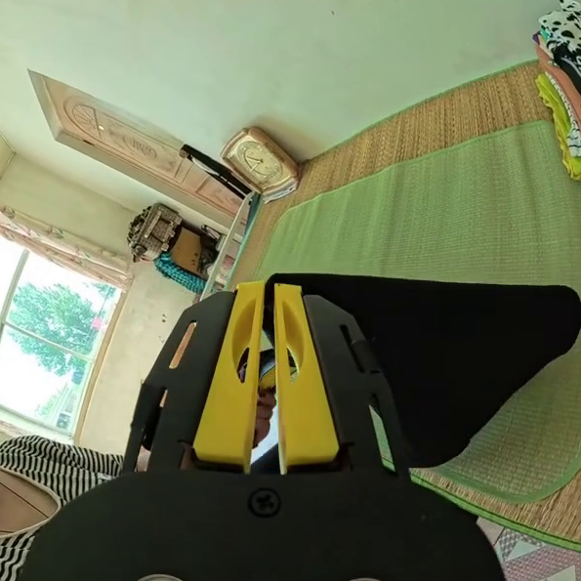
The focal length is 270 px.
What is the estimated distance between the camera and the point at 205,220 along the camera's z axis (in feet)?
7.88

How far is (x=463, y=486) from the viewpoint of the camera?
11.45 inches

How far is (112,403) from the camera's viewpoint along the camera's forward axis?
276.9cm

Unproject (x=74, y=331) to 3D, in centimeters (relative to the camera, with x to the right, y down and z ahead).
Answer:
(-259.8, 50.3, 264.8)

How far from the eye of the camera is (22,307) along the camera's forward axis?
2312 mm

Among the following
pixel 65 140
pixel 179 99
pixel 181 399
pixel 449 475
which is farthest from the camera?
pixel 65 140

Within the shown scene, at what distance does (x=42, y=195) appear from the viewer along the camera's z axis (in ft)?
7.29

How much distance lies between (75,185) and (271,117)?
2850 mm

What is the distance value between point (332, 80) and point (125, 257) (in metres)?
2.92

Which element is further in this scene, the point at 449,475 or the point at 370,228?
the point at 370,228

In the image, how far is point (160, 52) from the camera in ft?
2.41

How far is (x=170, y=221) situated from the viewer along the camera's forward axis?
7.832 feet

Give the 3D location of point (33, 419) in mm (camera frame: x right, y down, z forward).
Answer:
(-3258, 1690, 2287)

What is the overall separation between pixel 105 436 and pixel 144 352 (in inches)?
49.87

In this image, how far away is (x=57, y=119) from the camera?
142.6cm

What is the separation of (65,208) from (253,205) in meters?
2.56

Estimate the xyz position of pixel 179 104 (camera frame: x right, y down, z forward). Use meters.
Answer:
(-0.494, -0.863, 1.030)

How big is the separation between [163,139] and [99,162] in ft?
3.44

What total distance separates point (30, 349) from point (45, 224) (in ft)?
5.11

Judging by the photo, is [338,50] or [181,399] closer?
[181,399]

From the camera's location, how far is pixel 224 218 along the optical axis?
7.693 ft

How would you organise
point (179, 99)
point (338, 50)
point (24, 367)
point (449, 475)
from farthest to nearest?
1. point (24, 367)
2. point (179, 99)
3. point (338, 50)
4. point (449, 475)

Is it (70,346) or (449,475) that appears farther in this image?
(70,346)
